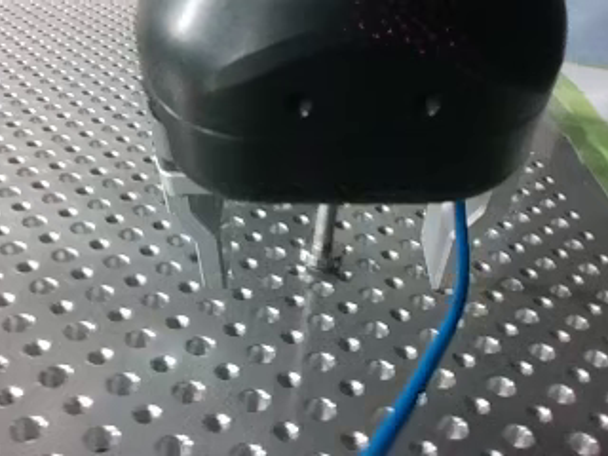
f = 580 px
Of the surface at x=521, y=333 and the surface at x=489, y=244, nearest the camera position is the surface at x=521, y=333.
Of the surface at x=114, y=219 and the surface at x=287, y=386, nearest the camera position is the surface at x=287, y=386.
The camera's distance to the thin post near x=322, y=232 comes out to 9 inches.
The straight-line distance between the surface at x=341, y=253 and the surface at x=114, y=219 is 4 inches.
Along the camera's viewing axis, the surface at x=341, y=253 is 10 inches out.
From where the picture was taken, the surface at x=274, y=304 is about 8 inches away.
